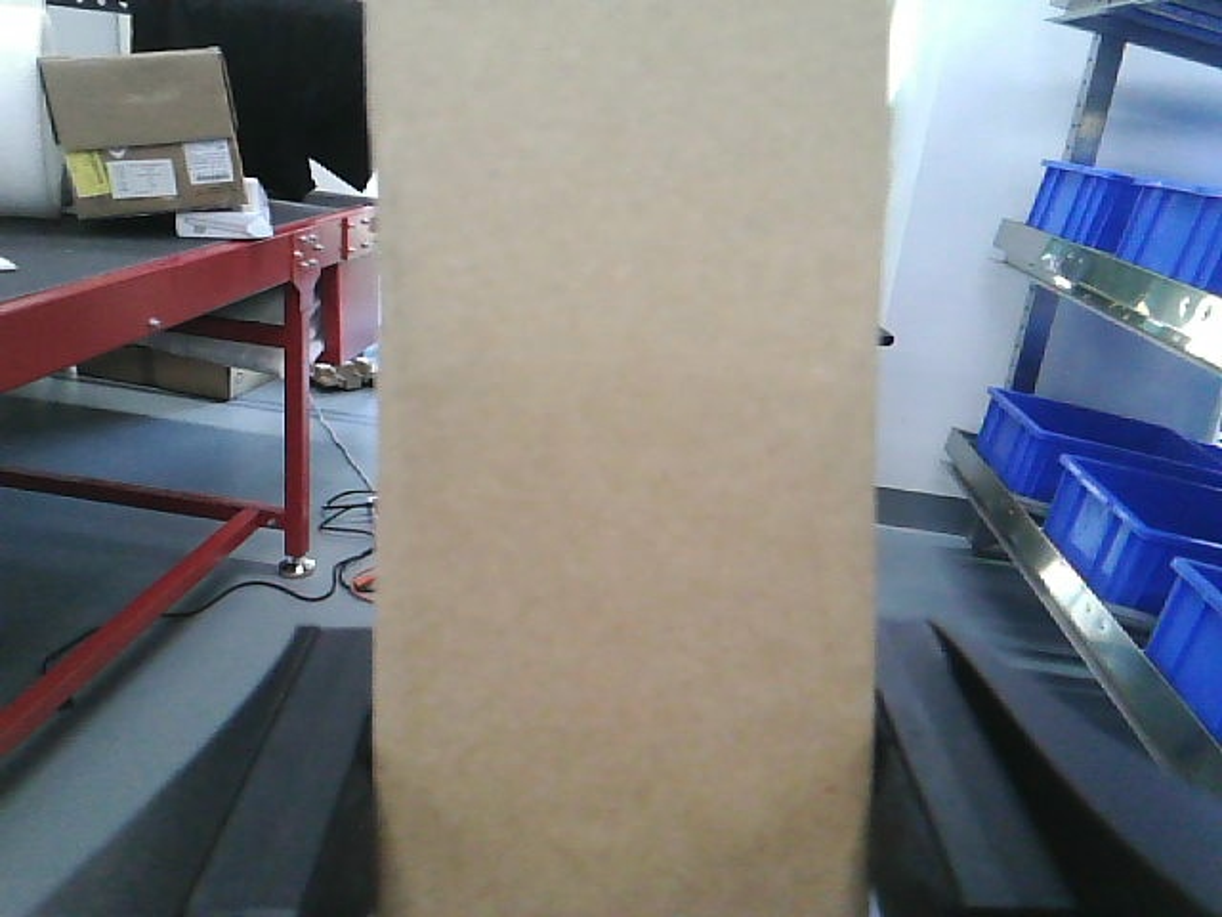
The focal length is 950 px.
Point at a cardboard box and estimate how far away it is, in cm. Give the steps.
Position in the image: (631, 459)
Opposite edges: (380, 458), (871, 458)
Apparent size = 871 - 380 = 491 px
Physical size: about 4.3 cm
Depth = focal length * physical size / apparent size = 950 * 4.3 / 491 = 8.3 cm
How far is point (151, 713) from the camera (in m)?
1.66
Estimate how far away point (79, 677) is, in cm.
168.3
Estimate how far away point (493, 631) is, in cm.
8.4
